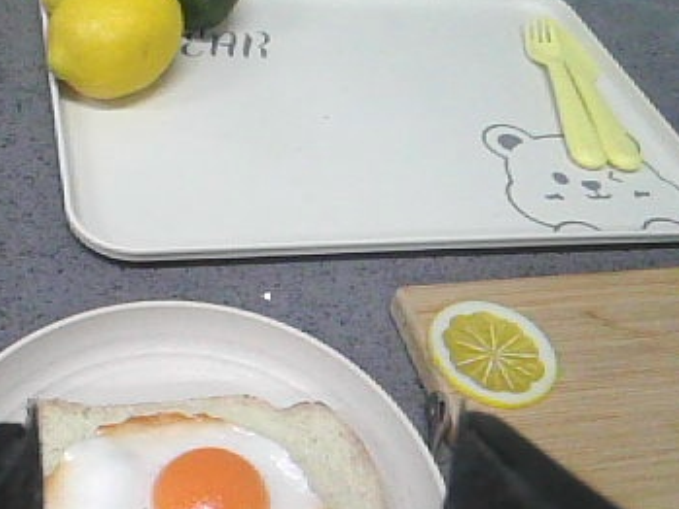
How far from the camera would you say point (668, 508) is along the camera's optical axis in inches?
15.77

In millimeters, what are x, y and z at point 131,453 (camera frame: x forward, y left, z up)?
(346, 77, -74)

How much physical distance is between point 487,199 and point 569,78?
0.149 metres

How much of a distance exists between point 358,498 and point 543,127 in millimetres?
320

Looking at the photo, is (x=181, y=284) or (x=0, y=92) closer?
(x=181, y=284)

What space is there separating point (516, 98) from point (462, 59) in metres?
0.047

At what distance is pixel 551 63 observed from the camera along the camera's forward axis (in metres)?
0.658

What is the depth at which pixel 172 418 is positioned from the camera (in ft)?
1.196

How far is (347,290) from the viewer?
1.541 ft

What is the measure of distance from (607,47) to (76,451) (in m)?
0.514

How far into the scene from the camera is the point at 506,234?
1.676 feet

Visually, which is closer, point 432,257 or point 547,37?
point 432,257

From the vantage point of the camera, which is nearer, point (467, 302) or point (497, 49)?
point (467, 302)

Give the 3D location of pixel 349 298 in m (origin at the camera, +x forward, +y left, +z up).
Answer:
(0.466, -0.005, -0.021)

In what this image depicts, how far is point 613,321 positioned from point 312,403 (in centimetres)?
16.5

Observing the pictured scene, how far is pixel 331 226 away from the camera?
496 millimetres

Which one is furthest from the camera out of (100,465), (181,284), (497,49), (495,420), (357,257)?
(497,49)

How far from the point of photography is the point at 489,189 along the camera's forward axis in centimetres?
55.0

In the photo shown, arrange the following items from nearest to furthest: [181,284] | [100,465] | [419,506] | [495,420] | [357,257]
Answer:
[495,420], [100,465], [419,506], [181,284], [357,257]

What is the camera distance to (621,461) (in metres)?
0.412

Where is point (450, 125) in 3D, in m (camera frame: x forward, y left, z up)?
(0.588, -0.066, 0.078)

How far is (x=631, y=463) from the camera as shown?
1.353 feet

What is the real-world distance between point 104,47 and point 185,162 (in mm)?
73
